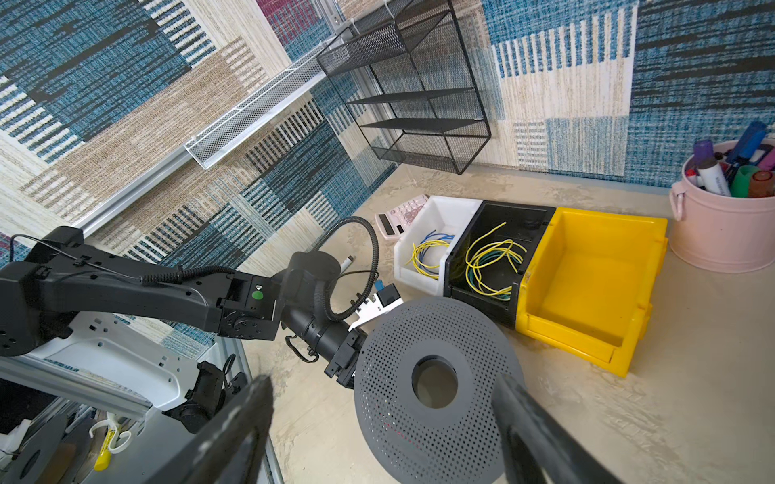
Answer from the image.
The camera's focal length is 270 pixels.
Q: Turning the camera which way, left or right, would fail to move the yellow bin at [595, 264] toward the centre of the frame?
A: left
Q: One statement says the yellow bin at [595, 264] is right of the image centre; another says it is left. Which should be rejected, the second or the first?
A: the second
